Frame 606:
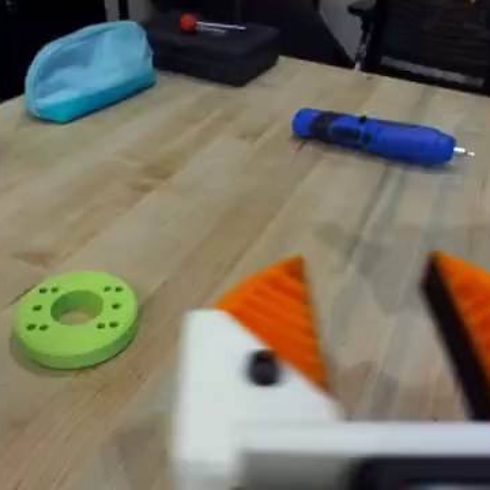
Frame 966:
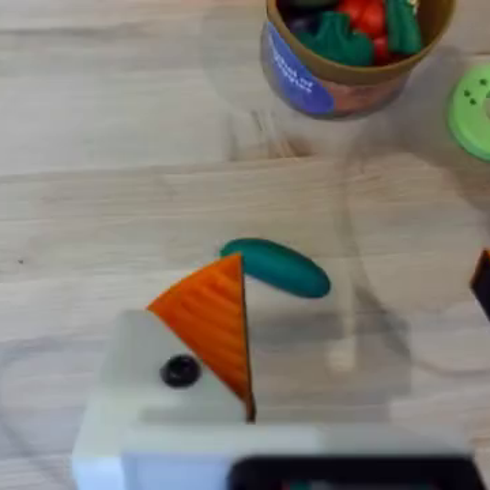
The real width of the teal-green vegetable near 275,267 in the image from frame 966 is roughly 0.03 m.
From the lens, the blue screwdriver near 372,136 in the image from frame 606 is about 0.62 m away.
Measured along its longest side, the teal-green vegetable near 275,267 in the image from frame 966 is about 0.09 m.
